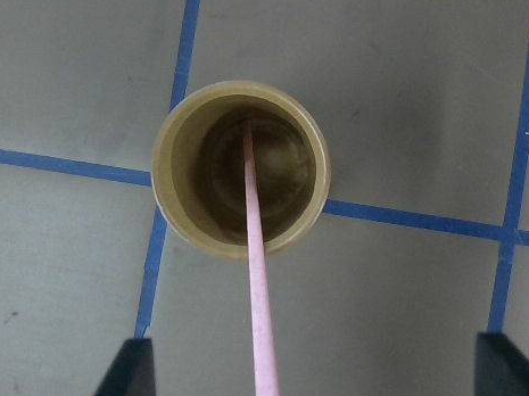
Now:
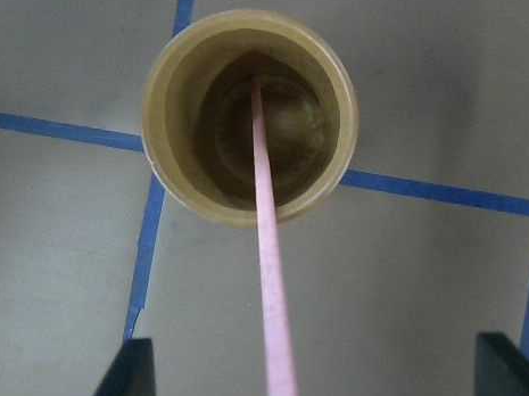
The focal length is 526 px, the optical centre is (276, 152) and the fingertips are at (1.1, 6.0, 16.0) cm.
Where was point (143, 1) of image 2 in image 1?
[147, 52]
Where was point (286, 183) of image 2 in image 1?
[275, 213]
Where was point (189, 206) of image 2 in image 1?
[191, 242]
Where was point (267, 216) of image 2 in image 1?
[257, 251]
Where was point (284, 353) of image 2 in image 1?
[269, 364]
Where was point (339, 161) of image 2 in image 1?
[315, 204]
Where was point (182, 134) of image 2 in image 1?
[185, 178]
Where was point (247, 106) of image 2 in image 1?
[240, 146]
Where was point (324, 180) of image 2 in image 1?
[303, 220]
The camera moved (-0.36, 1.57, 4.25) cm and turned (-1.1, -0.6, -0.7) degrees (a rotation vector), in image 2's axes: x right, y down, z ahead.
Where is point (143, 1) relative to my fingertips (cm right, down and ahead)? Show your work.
In image 1: (147, 52)
Lens distortion: small
Corrected for the turn = (147, 52) rotated by (1.1, 0.6, 0.7) degrees = (154, 40)
Shift in y = 40 - 1 = 39 px
Pixels from centre = 40 - 152 = -112 px
Depth = (focal length * move down - pixels from centre * move ahead) / shift = (526 * 1.57 - (-112) * 4.25) / 39 = (825.82 - (-476)) / 39 = 1301.82 / 39 = 33.4 cm
Right of the camera = (x - centre x) * depth / focal length = (143 - 276) * 33.4 / 526 = -8.4 cm
Down from the camera = (y - centre y) * depth / focal length = (1 - 152) * 33.4 / 526 = -9.6 cm
From the fingertips = (right, down, depth) - fingertips = (-8.4, -9.6, 33.4) - (1.1, 6.0, 16.0) = (-9.5, -15.6, 17.4) cm
Would closing now pinch that exact spot? no
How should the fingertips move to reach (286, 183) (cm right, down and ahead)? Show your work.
In image 1: (275, 213)
Lens distortion: small
Corrected for the turn = (275, 213) rotated by (1.1, 0.6, 0.7) degrees = (280, 203)
Shift in y = 203 - 183 = 20 px
Pixels from centre = 203 - 152 = 51 px
Depth = (focal length * move down - pixels from centre * move ahead) / shift = (526 * 1.57 - 51 * 4.25) / 20 = (825.82 - 216.75) / 20 = 609.07 / 20 = 30.5 cm
Right of the camera = (x - centre x) * depth / focal length = (286 - 276) * 30.5 / 526 = 0.6 cm
Down from the camera = (y - centre y) * depth / focal length = (183 - 152) * 30.5 / 526 = 1.8 cm
From the fingertips = (right, down, depth) - fingertips = (0.6, 1.8, 30.5) - (1.1, 6.0, 16.0) = (-0.5, -4.2, 14.5) cm
Would closing now pinch that exact spot? no
